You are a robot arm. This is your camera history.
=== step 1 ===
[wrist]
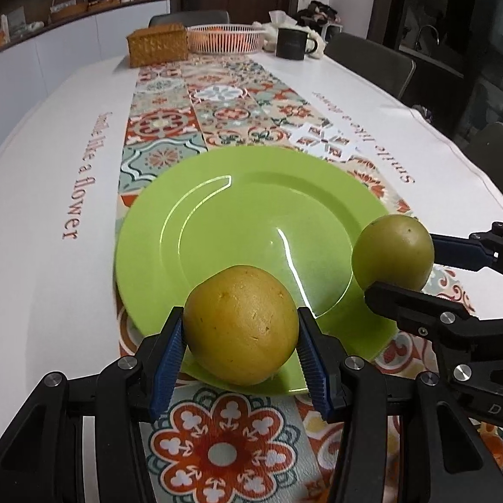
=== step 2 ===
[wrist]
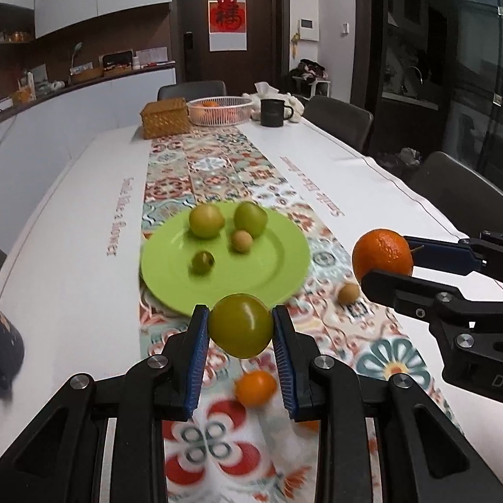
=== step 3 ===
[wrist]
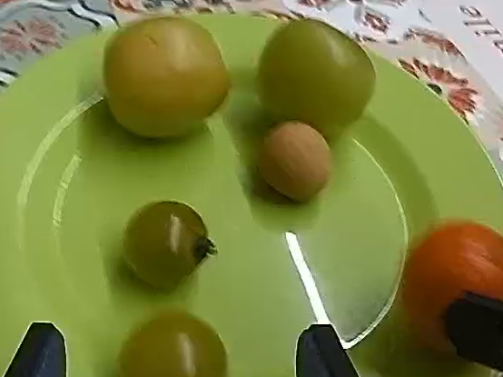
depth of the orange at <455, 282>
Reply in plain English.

0.138 m, roughly.

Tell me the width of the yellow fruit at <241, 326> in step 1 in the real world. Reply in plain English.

Approximately 0.047 m.

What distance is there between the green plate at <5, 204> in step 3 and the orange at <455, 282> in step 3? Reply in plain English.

0.153 m

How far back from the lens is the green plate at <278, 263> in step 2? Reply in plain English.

Maybe 0.336 m.

